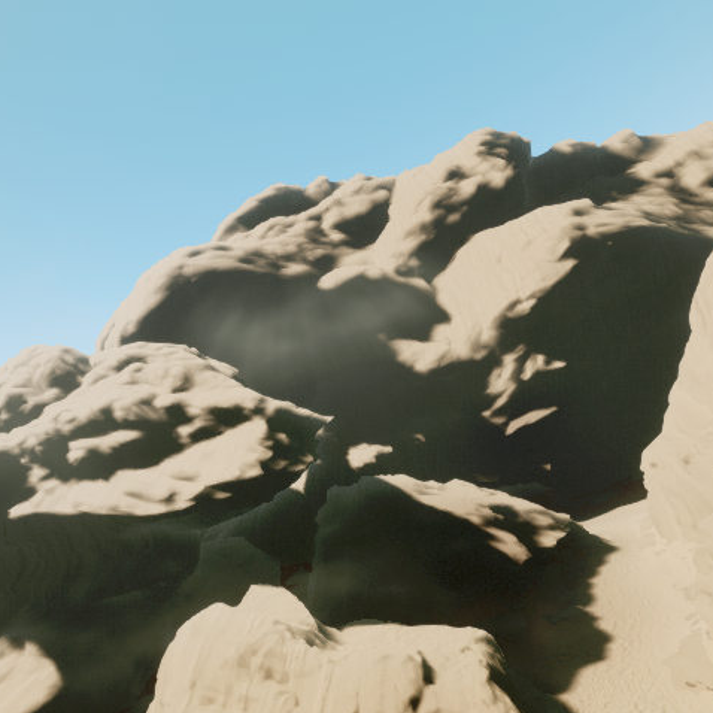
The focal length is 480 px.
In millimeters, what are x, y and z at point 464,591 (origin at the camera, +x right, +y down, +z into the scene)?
(7390, 16250, 32660)

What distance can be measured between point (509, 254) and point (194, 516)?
59302mm

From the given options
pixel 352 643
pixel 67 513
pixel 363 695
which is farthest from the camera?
pixel 67 513

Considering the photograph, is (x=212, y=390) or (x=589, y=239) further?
(x=589, y=239)

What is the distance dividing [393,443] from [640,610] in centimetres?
3960

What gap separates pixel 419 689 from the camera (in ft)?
51.4

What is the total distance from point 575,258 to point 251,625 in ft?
206

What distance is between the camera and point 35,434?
1416 inches

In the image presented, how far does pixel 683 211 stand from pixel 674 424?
5696 cm

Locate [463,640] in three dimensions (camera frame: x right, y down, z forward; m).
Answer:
(4.34, 11.69, 19.37)

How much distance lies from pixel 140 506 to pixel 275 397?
5069 centimetres

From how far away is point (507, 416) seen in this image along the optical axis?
66.4 meters

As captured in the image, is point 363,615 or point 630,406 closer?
point 363,615

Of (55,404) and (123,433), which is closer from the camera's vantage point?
(123,433)

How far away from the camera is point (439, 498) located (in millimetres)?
38189

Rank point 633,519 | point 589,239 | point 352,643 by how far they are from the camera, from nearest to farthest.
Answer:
point 352,643
point 633,519
point 589,239

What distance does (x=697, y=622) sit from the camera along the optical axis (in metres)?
24.2

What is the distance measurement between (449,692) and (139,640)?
81.0 feet

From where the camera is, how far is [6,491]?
3473 cm

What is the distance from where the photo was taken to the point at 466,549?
106 ft

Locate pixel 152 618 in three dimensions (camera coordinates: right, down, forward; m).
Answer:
(-14.56, 18.72, 33.01)

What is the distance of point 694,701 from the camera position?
20252mm

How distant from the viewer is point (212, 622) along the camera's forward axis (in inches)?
774
